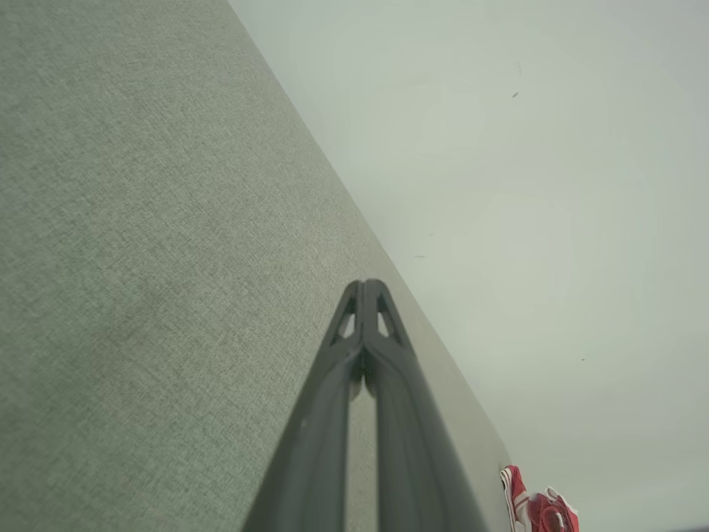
[request] I want the one farther from the camera, the garment at (x=543, y=506) or the point at (x=247, y=102). Answer in a sentence.
[reply] The garment at (x=543, y=506) is the more distant one.
[request] I want the one farther from the camera, the point at (x=678, y=424) or the point at (x=366, y=75). Answer in a sentence.
[reply] The point at (x=678, y=424) is the more distant one.
[request] I want the one farther from the camera, the point at (x=708, y=406) or the point at (x=186, y=87). Answer in a sentence.
[reply] The point at (x=708, y=406) is the more distant one.
